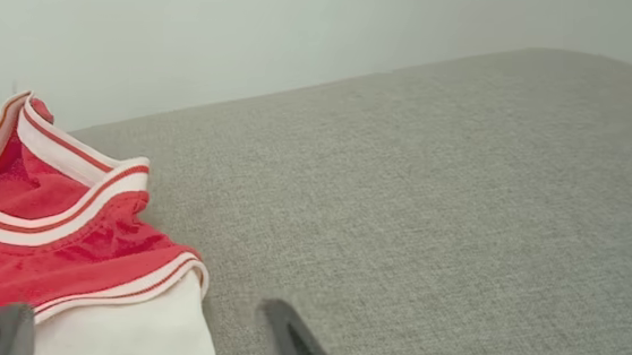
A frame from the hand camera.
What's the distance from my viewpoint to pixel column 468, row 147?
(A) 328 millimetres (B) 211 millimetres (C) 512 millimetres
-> (A) 328 millimetres
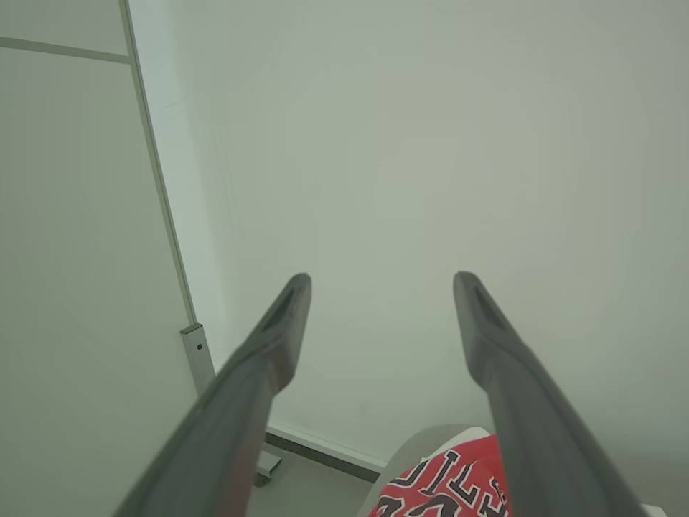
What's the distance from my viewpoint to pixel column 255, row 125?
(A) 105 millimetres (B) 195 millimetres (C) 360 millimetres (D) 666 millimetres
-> (D) 666 millimetres
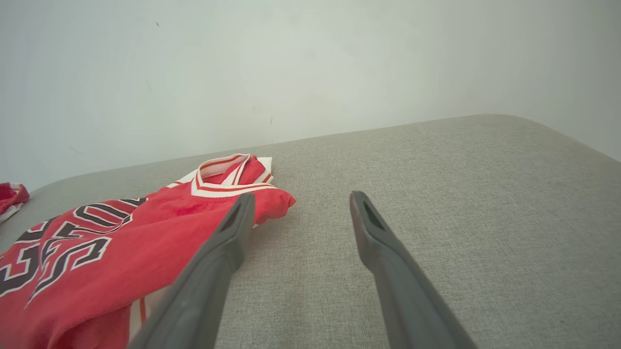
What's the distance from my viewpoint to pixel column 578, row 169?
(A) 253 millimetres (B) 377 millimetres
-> (A) 253 millimetres
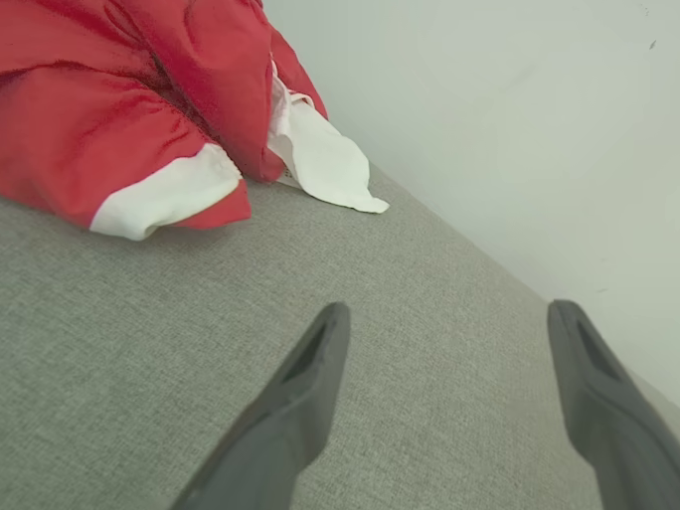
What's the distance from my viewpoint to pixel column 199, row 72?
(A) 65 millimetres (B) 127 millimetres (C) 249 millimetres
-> (C) 249 millimetres
